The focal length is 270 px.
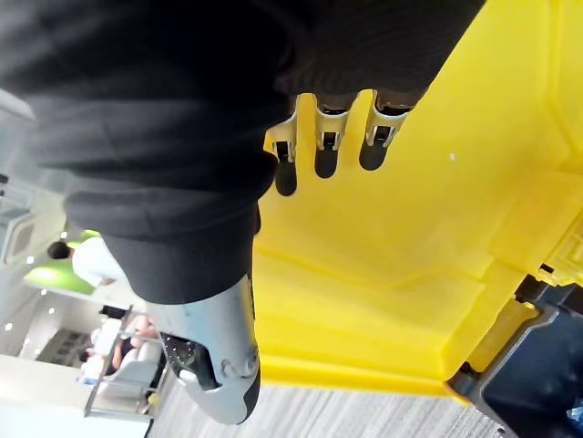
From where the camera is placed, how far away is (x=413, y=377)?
251 millimetres

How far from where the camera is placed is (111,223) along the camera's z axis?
0.167 ft

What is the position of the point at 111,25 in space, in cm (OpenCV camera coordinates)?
(-2.3, -2.7, 3.6)

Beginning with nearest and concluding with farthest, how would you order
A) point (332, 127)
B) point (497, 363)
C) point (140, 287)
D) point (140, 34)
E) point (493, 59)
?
point (140, 34) → point (140, 287) → point (332, 127) → point (493, 59) → point (497, 363)

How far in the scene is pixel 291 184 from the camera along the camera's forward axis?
6.01 inches

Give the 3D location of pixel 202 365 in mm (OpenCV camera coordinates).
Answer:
(-21, 34, 69)

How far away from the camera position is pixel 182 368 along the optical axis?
0.069 meters

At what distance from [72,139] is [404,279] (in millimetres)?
239

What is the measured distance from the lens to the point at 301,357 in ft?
0.666

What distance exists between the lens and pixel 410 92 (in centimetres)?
8.9

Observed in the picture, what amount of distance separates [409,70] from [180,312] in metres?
0.082

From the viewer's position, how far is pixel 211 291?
62 millimetres

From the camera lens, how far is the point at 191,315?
2.47 inches

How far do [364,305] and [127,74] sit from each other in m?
0.226

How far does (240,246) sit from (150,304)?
2.4 cm

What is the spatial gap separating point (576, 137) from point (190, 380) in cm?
32.6

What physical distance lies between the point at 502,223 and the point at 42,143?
30.3 centimetres

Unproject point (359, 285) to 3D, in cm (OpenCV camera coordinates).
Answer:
(5.9, 4.5, 22.1)

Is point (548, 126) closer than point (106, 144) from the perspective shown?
No

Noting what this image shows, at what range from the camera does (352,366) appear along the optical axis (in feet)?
0.736

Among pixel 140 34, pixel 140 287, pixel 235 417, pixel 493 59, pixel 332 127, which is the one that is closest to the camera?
pixel 140 34

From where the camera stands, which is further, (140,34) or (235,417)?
(235,417)

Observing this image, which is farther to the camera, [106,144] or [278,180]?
[278,180]
